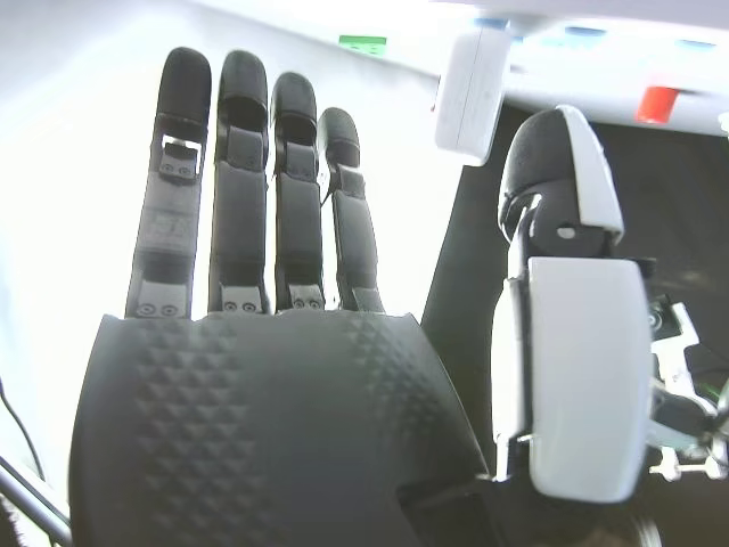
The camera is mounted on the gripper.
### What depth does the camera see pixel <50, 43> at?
28.7 centimeters

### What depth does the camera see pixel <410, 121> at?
51.2 centimeters

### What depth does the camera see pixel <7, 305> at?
33.3 centimeters

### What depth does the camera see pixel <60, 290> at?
35.1 centimeters

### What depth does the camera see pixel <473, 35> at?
14.9 centimeters

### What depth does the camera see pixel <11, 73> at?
28.1 centimeters

